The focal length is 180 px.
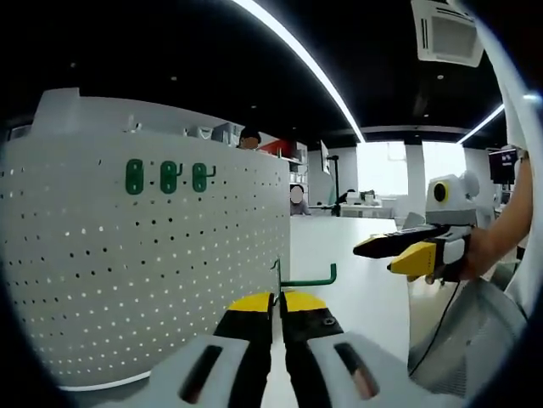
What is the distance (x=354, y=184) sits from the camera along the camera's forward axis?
202.47 inches

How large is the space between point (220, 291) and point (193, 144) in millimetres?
253

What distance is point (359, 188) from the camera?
510.8 cm

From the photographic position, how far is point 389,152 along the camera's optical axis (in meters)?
4.650

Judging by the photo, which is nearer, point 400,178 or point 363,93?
point 363,93

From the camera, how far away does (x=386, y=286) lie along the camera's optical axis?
44.1 cm

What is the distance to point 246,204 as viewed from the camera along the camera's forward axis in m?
0.344

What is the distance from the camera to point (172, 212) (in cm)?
22.1

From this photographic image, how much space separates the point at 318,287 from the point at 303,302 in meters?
0.476

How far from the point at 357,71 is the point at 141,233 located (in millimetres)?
3344

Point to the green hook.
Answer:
[309,282]

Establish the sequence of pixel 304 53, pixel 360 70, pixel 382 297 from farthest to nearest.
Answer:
pixel 360 70, pixel 304 53, pixel 382 297

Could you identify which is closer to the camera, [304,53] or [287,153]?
[304,53]

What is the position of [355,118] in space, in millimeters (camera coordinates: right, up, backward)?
(2055, 2229, -3784)

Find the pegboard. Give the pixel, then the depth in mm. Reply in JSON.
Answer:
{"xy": [145, 280], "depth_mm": 181}

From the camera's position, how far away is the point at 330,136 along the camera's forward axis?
192.62 inches

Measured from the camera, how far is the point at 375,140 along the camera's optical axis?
15.764 feet

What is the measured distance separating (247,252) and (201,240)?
112 mm

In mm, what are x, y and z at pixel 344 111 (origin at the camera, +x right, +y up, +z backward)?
(1355, 1830, -2903)
